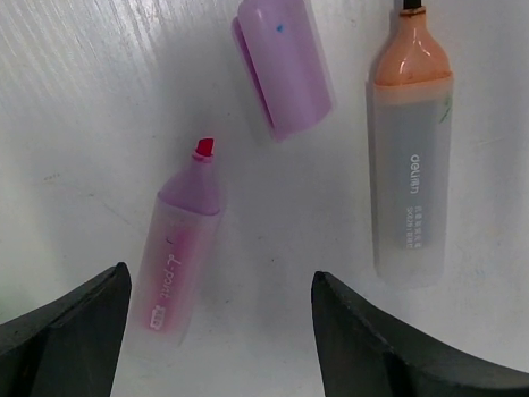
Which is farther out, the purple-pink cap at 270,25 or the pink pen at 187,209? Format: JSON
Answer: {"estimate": "pink pen"}
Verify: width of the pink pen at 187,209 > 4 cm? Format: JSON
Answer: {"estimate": false}
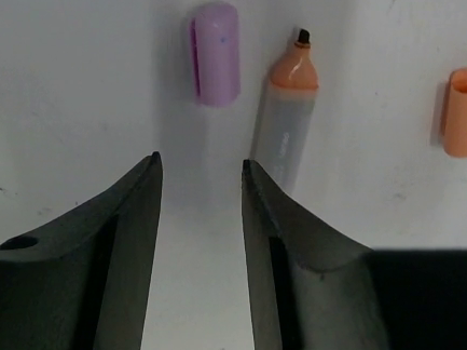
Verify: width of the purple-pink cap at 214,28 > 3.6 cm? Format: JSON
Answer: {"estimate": false}
